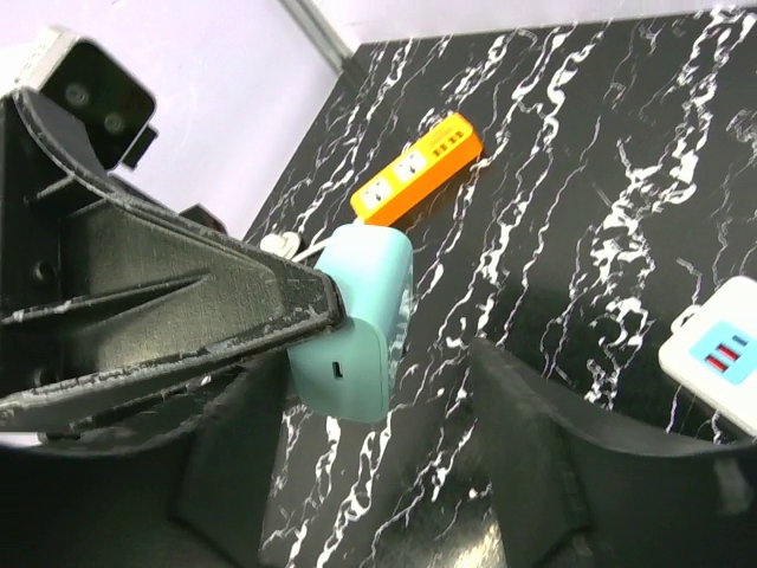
I'm about to grab the orange power strip @ (420, 166). How wide is it (inches)? Roughly is fine. Number only.
2
What's the depth to the orange power strip @ (420, 166) (inches)? Roughly is fine. Number only.
20
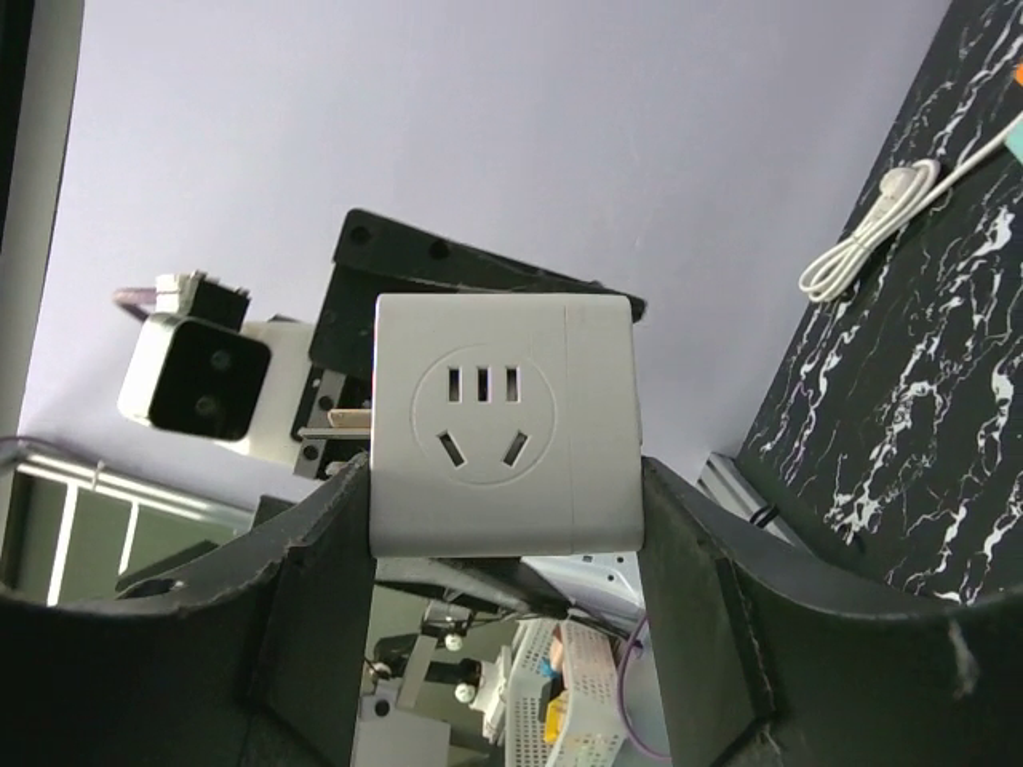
I'm about to grab the plug @ (507, 419). How wide is it (inches)? Roughly is fine. Number only.
2
What's the depth to the plug @ (507, 419) (inches)? Roughly is fine. Number only.
5
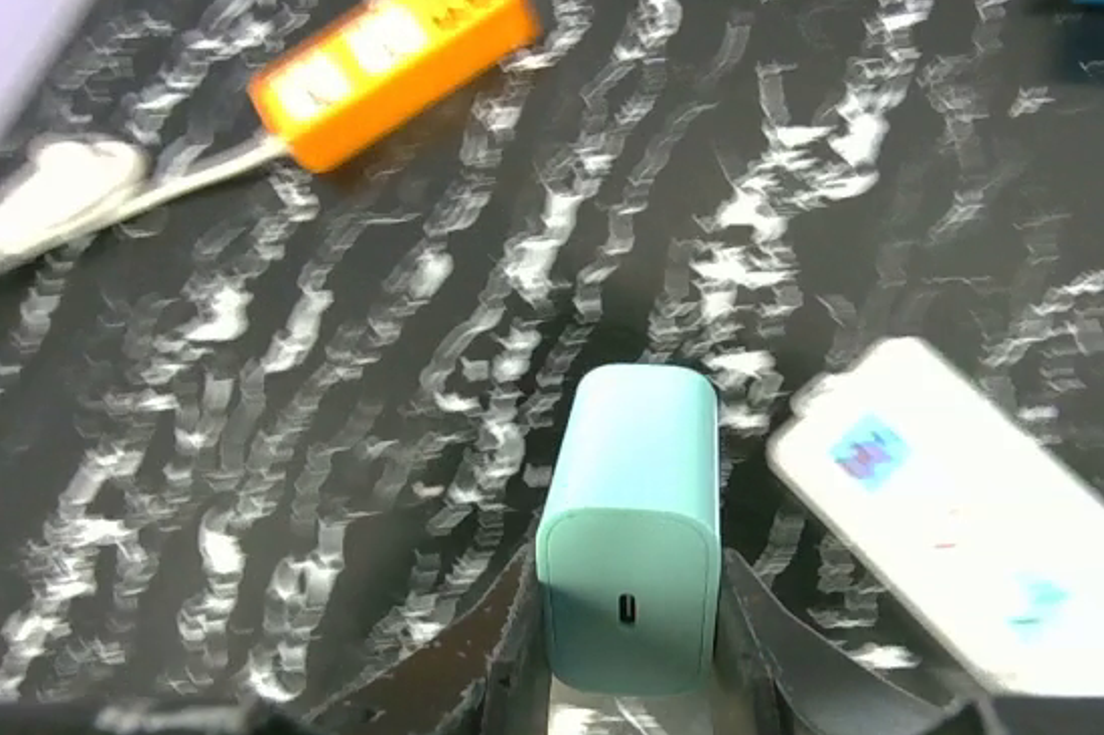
I'm about to grab the teal plug @ (627, 558). How wide is it (inches)? Roughly is fine. Number only.
1
What's the depth to the strip @ (1016, 558) (inches)? Roughly is fine. Number only.
13
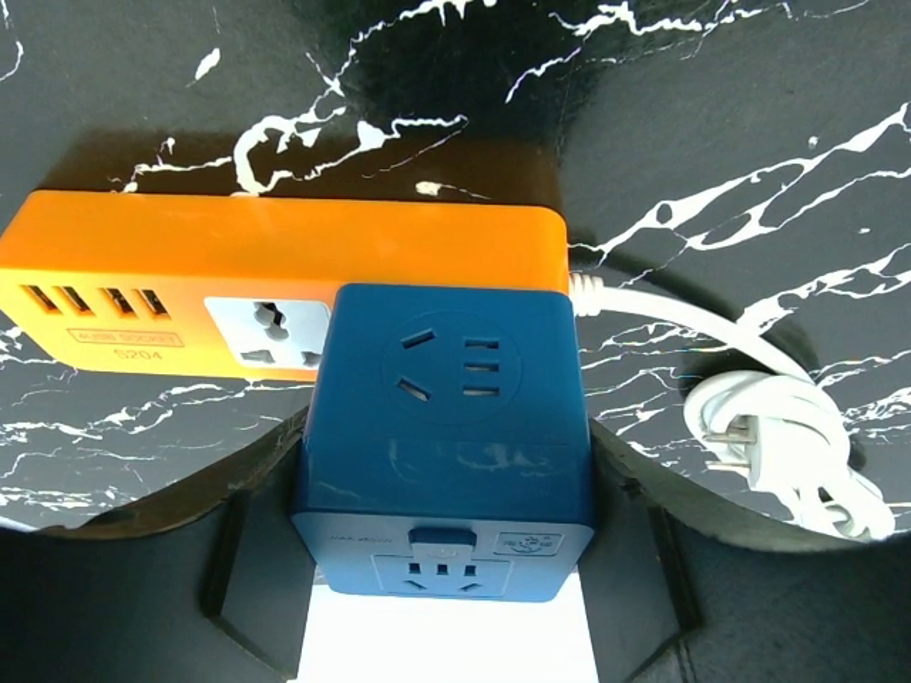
I'm about to grab the blue cube adapter @ (444, 426). How wide is it (inches)? Roughly is fine. Number only.
2
What's the depth to the orange power strip @ (172, 271) (inches)? Roughly is fine. Number only.
5
